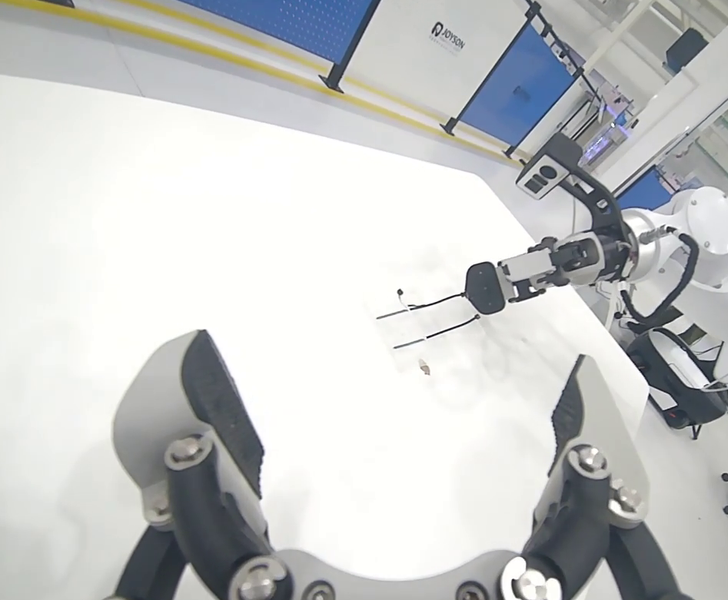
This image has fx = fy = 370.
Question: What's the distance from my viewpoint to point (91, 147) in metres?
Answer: 0.30 metres

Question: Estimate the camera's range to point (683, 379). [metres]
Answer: 1.96 metres

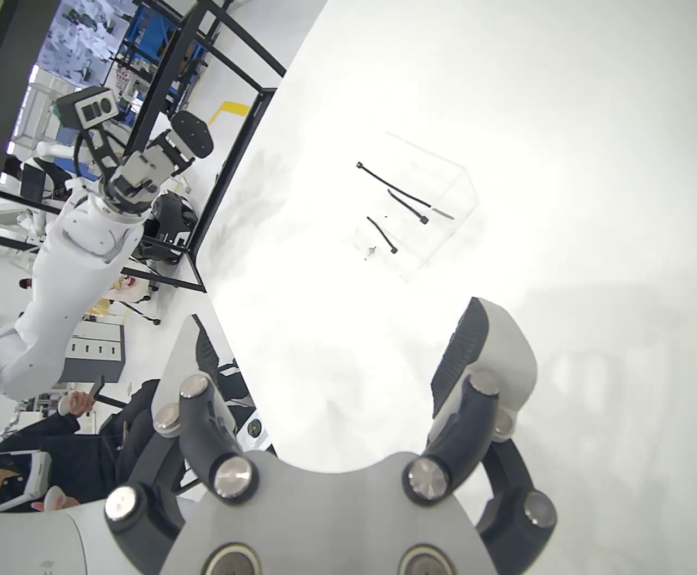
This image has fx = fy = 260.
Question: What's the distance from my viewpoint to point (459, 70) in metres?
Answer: 0.24 metres

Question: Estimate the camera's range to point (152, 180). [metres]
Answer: 0.34 metres

